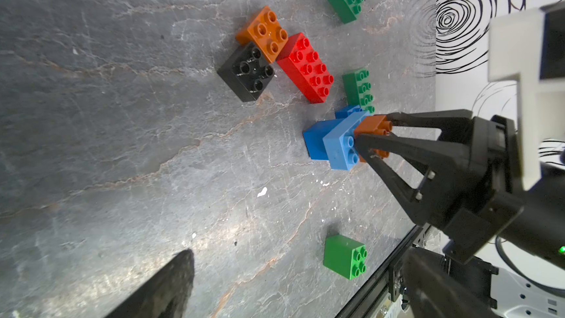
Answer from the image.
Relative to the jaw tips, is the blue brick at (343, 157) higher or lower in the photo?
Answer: higher
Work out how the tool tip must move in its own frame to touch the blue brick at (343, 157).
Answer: 4.3 cm right, 2.0 cm down, 10.8 cm forward
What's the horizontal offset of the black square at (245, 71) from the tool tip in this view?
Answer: 3.9 cm left
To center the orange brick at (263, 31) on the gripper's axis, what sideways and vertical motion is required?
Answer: 2.7 cm left, 7.8 cm up
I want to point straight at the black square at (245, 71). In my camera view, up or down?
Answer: up
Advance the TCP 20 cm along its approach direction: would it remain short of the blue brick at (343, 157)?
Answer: no
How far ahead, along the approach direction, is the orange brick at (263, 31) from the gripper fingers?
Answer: ~13.0 cm
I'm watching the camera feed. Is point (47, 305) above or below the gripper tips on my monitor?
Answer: below
